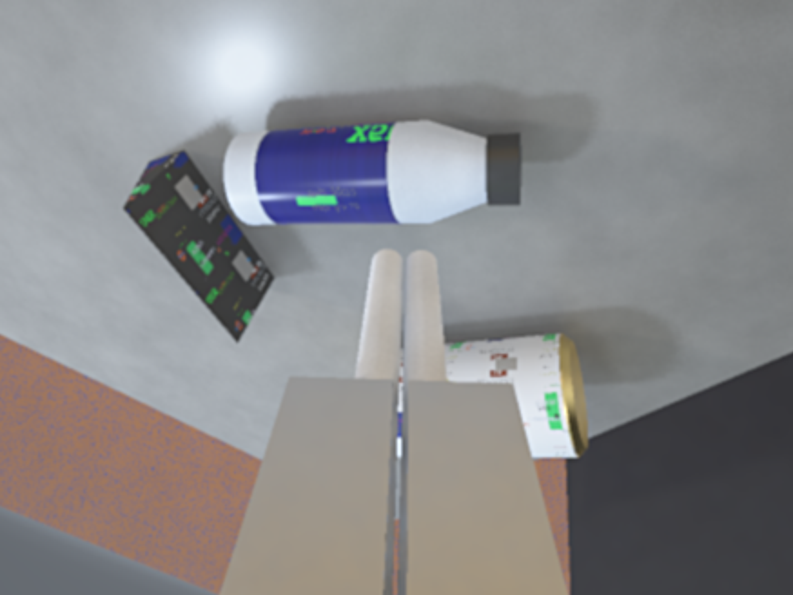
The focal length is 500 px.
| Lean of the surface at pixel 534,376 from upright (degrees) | 19 |
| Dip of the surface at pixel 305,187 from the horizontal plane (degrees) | 19 |
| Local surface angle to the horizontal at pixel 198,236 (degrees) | 90 |
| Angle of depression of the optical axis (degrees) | 42 |
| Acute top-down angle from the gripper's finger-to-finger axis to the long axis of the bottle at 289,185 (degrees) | 11 |
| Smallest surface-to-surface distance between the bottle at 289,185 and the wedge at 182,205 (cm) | 4 |
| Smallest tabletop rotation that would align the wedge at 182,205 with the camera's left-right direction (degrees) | 67 |
